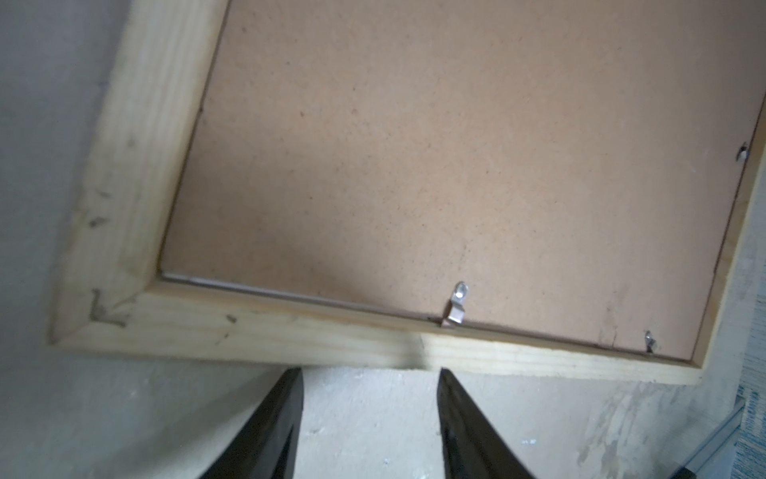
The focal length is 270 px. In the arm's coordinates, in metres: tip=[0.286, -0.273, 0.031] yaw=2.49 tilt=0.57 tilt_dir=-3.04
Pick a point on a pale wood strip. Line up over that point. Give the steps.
Pale wood strip: pixel (332, 336)
Going straight down, the gripper lands at: (360, 376)
Gap right in the image ≈ -0.012 m
Gap up in the image ≈ 0.017 m
Image right, in the arm's axes = (cos(yaw), sin(yaw)) = (cos(2.49), sin(2.49)) = (-0.795, 0.606)
Image up, in the arm's axes = (-sin(yaw), cos(yaw)) = (-0.606, -0.795)
Move = gap right · image right + gap up · image up = -0.012 · (-0.795, 0.606) + 0.017 · (-0.606, -0.795) = (-0.001, -0.021) m
Target = tip + move = (0.286, -0.273) + (-0.001, -0.021) = (0.285, -0.294) m
Length of the move = √((-0.001)² + (-0.021)²) = 0.021 m
Lined up before moving (within 0.02 m)? 0.021 ≥ 0.02, so no
